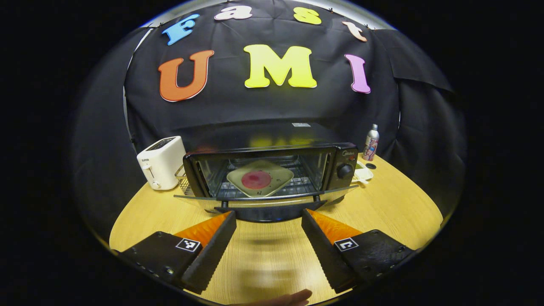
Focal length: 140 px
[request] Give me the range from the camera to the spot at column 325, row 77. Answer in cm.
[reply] around 49.1 cm
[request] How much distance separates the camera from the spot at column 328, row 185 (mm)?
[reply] around 248 mm
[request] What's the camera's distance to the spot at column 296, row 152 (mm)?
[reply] around 212 mm
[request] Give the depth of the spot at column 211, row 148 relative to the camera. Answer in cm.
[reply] around 22.5 cm
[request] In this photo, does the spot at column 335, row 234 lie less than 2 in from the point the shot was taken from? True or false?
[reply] false
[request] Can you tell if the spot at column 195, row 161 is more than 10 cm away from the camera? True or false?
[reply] true
